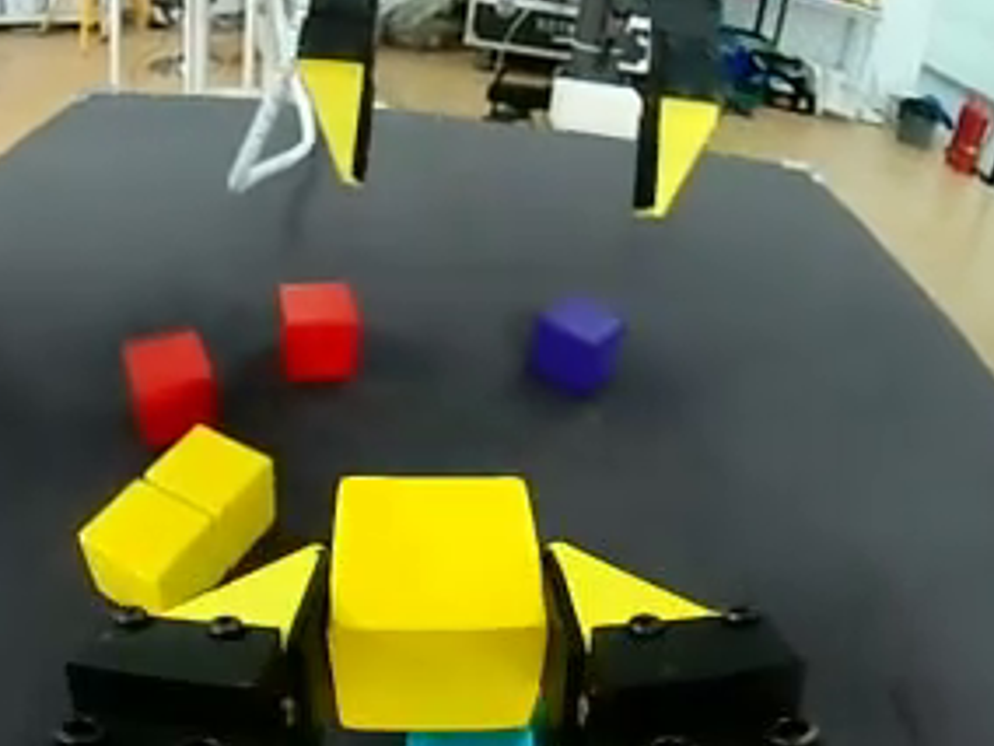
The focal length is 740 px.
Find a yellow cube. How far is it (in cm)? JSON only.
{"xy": [435, 642], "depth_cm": 9.0}
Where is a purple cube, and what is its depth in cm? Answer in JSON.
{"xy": [575, 337], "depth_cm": 31.4}
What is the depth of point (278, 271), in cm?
38.1
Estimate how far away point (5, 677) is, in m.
0.166
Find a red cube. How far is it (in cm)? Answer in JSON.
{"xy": [320, 320], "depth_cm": 29.8}
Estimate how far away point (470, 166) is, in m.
0.532
